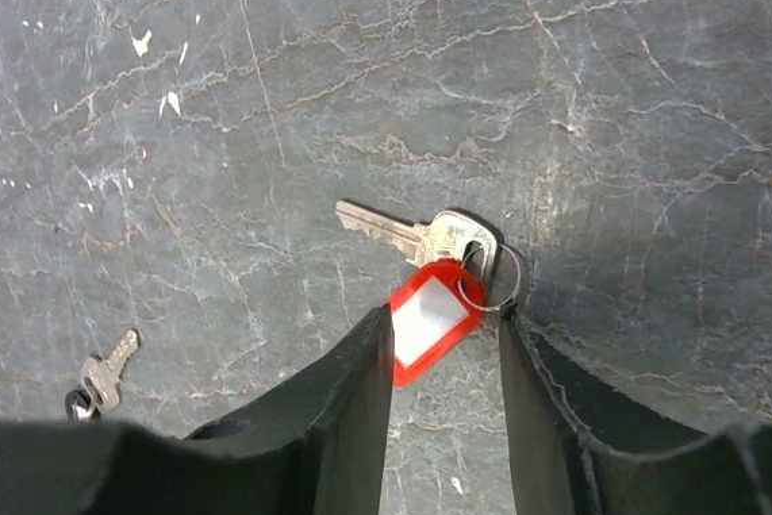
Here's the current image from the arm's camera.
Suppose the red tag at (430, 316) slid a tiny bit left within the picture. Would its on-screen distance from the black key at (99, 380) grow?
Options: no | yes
no
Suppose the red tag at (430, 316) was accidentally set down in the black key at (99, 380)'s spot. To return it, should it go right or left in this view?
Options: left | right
right
